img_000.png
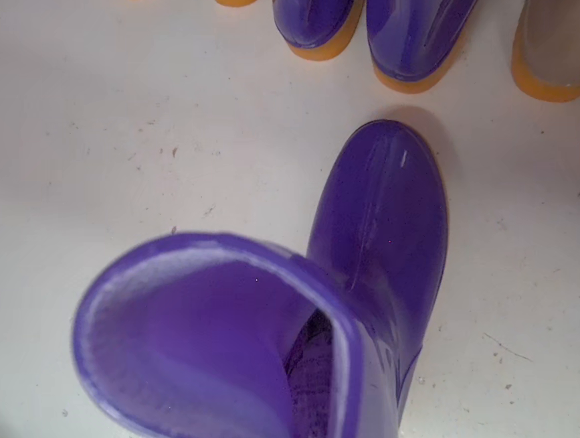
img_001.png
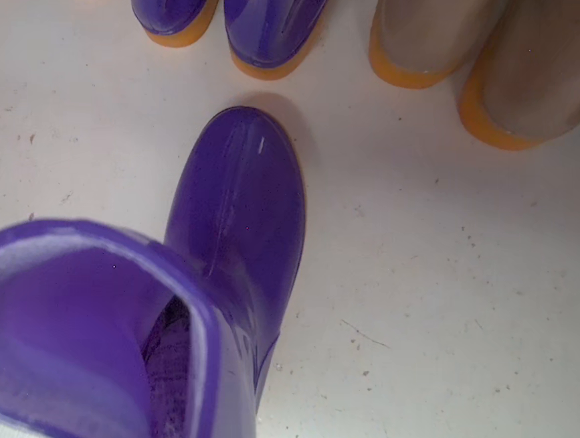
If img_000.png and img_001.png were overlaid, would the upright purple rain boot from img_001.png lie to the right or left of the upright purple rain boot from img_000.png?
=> Left.
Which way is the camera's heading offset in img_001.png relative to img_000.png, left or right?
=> Right.
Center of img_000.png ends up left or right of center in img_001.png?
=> Left.
